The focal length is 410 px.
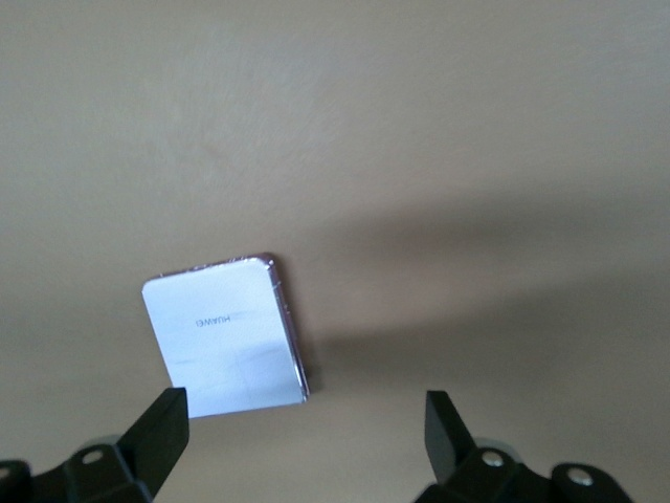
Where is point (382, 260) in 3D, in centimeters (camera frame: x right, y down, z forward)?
(2.4, 0.4, 22.1)

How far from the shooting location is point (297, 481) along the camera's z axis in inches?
9.86

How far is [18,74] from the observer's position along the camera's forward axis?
0.217 m

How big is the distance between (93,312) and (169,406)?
0.456 ft

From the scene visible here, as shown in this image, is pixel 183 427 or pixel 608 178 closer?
pixel 183 427

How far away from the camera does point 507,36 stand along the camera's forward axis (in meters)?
0.197

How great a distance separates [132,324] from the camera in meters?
0.239

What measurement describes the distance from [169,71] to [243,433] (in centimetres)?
21.1

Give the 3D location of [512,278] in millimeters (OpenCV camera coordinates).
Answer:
(94, 14, 218)

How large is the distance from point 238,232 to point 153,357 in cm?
9.4

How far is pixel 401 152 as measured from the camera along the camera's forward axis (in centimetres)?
21.1

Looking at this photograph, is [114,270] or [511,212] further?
[114,270]

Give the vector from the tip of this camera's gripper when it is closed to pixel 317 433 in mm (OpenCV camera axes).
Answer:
(-1, 49, 80)

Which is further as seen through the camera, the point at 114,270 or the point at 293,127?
the point at 114,270

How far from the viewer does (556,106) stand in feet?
0.660

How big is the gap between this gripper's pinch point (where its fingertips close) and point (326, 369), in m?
0.072

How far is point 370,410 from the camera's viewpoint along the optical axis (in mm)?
238

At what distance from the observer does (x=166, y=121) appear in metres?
0.216

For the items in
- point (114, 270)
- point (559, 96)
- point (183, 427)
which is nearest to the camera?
point (183, 427)

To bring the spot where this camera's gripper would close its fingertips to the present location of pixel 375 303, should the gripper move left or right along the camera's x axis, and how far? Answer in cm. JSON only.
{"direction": "right", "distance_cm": 3.2}

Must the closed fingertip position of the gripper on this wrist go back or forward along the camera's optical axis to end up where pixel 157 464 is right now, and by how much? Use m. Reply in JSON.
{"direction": "back", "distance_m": 0.040}

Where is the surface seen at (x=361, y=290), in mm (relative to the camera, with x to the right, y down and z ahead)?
(13, 21, 225)

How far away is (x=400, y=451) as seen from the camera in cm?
24.1

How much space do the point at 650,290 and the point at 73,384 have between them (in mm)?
338

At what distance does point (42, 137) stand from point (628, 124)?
1.016ft

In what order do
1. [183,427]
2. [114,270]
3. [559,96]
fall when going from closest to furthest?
[183,427]
[559,96]
[114,270]

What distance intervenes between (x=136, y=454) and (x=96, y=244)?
0.156 m
